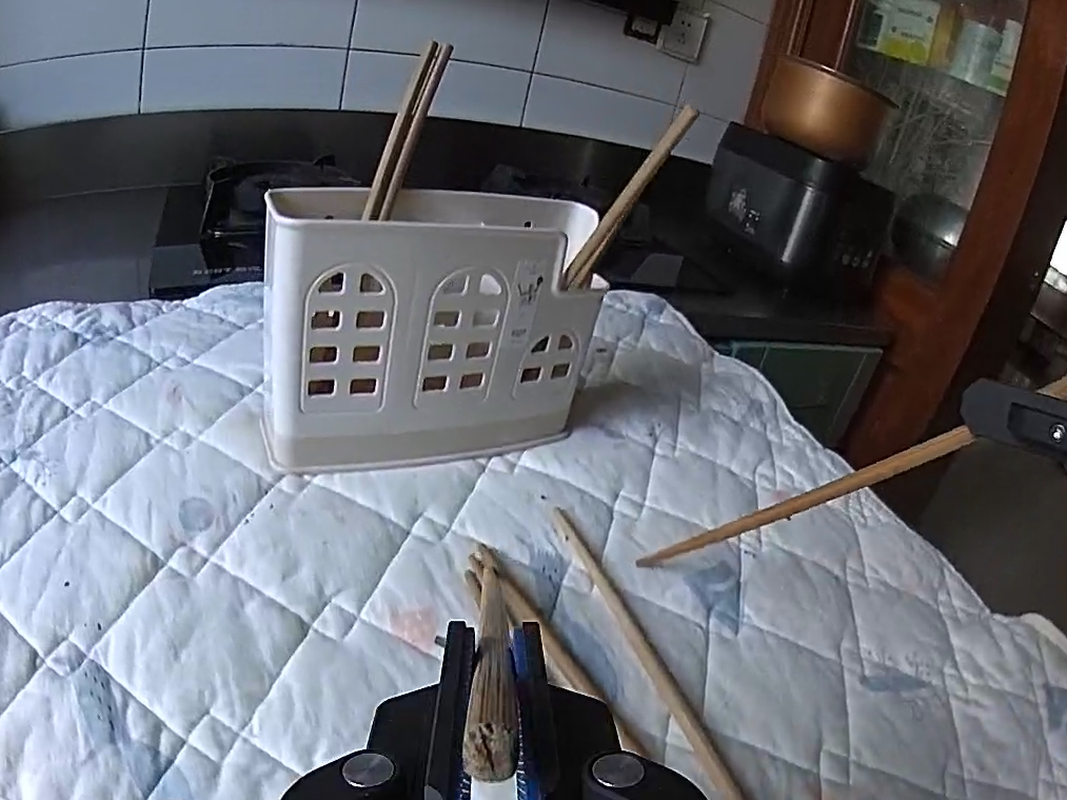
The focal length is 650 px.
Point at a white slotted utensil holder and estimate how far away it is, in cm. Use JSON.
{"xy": [431, 332], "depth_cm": 33.2}
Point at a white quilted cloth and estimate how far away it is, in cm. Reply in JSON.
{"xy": [68, 594], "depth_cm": 25.4}
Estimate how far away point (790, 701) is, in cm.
28.7
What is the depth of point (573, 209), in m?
0.391
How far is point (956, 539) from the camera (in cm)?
188.4
